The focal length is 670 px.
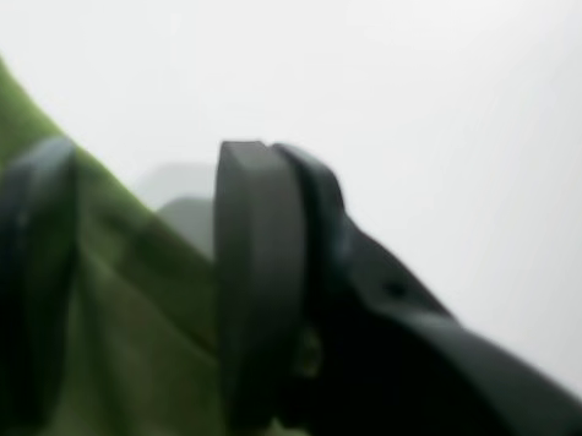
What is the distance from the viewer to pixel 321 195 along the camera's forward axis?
91 millimetres

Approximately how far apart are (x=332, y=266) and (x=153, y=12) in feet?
0.213

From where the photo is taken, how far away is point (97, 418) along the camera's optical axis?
0.341 ft

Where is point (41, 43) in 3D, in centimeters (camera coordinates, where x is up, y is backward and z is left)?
(3.3, -11.9, 4.7)

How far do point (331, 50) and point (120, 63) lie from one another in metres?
0.040

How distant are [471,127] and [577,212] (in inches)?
1.00

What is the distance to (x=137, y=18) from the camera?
4.84 inches

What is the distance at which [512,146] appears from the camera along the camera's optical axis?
135 mm

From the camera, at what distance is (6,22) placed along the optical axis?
0.118 meters

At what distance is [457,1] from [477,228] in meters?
0.043

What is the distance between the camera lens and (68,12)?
12.0cm

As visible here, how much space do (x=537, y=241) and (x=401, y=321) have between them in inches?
2.56

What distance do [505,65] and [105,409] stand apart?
0.317 feet

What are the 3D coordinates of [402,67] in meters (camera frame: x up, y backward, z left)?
(0.028, -0.132, -0.020)

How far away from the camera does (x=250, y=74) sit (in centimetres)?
12.7

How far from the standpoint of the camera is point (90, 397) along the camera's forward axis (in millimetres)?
104

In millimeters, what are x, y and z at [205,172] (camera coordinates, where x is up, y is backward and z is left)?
(8, -123, 16)

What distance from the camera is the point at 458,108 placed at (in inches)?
5.27
